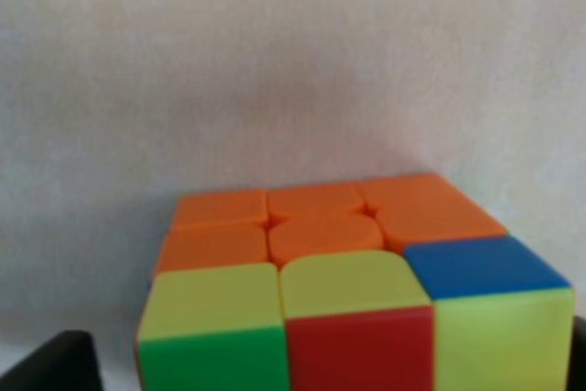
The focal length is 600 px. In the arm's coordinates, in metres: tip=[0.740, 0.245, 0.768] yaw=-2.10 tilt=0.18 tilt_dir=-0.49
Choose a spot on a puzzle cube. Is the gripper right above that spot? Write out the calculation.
Puzzle cube: at (347, 337)
Spot straight below the gripper: (319, 369)
Offset right in the image ≈ 0.003 m
Offset up in the image ≈ 0.021 m
Image right, in the arm's axes = (cos(yaw), sin(yaw)) = (cos(-2.10), sin(-2.10)) = (-0.505, -0.863)
Image up, in the arm's axes = (-sin(yaw), cos(yaw)) = (0.863, -0.505)
Move = offset right * image right + offset up * image up = 0.003 * (-0.505, -0.863) + 0.021 * (0.863, -0.505) = (0.017, -0.013) m
Goal = tip + move = (0.740, 0.245) + (0.017, -0.013) = (0.757, 0.232) m
Distance to move = sqrt(0.017^2 + (-0.013)^2) = 0.021 m
Lined up (within 0.02 m)? 0.021 >= 0.02, so no
